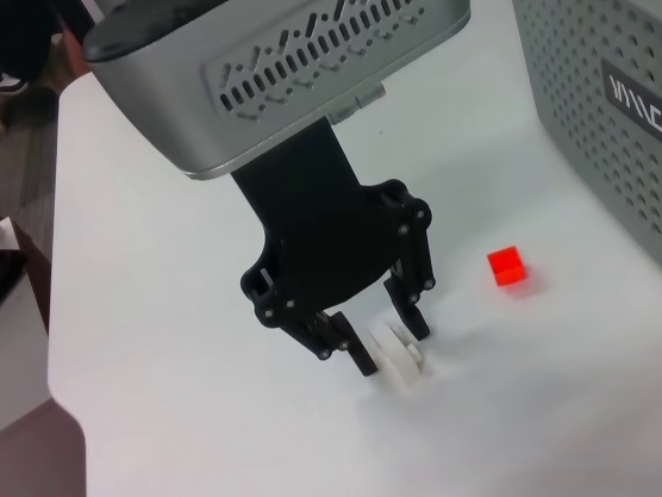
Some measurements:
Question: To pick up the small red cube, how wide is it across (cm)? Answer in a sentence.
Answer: I'd say 1.6 cm.

